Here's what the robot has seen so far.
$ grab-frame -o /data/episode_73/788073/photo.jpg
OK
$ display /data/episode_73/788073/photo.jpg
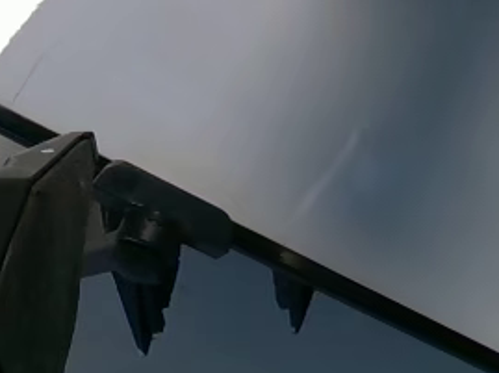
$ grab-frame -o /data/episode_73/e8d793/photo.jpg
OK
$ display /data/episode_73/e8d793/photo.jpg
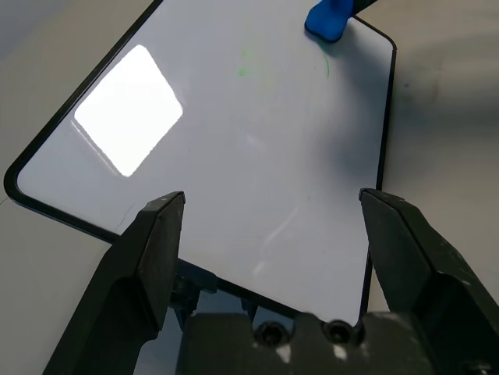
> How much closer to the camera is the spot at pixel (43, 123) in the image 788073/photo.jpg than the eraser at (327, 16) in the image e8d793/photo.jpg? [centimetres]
10.7 cm.
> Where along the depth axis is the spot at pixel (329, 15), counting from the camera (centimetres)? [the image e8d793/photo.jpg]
26.9 cm.
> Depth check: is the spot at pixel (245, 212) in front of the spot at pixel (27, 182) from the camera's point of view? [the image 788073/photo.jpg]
Nope.
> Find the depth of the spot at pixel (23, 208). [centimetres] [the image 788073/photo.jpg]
9.3 cm.
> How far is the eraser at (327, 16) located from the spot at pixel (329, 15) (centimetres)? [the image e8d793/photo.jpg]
0.2 cm.
